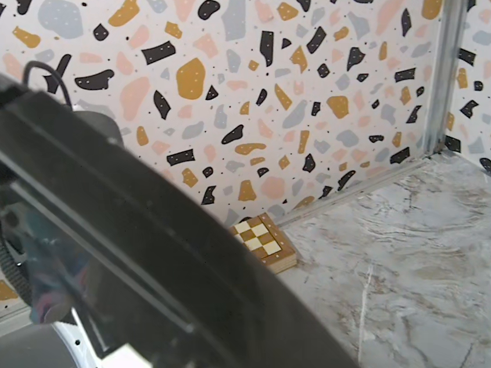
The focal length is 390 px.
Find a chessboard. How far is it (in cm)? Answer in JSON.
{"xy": [257, 231], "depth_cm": 74.6}
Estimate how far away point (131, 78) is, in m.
0.635
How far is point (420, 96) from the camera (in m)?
0.863
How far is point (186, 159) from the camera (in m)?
0.739
